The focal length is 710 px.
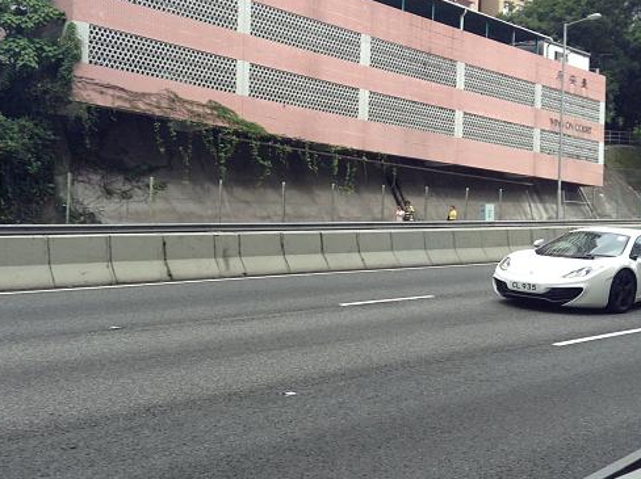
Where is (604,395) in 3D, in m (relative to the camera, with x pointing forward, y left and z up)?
(6.13, -2.43, -1.34)

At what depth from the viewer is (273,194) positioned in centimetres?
3514

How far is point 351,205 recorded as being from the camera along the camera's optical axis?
3829cm

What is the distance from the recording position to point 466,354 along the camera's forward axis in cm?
758

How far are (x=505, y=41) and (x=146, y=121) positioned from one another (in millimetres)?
30501

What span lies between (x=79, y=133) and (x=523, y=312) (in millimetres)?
24285

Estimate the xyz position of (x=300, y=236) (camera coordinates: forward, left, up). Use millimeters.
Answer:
(15961, 458, 61)

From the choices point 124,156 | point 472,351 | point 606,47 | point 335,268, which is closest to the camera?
point 472,351

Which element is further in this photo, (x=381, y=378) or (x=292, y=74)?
(x=292, y=74)

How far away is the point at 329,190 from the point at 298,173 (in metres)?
1.99

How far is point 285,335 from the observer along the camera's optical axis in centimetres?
846

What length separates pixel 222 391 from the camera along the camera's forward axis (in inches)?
234

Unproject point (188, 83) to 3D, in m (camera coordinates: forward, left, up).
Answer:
(31.30, 5.84, 6.91)

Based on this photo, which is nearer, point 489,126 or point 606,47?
point 489,126

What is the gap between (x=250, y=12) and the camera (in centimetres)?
3335

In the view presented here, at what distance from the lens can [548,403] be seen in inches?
230

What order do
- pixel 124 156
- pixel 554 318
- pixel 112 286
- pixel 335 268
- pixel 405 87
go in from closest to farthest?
pixel 554 318 < pixel 112 286 < pixel 335 268 < pixel 124 156 < pixel 405 87

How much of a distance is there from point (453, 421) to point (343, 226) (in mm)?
21980

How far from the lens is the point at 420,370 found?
684 cm

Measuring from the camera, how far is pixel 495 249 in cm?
2000

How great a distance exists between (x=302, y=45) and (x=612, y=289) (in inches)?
1091

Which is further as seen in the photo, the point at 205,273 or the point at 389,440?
the point at 205,273

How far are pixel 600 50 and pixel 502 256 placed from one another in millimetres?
46220
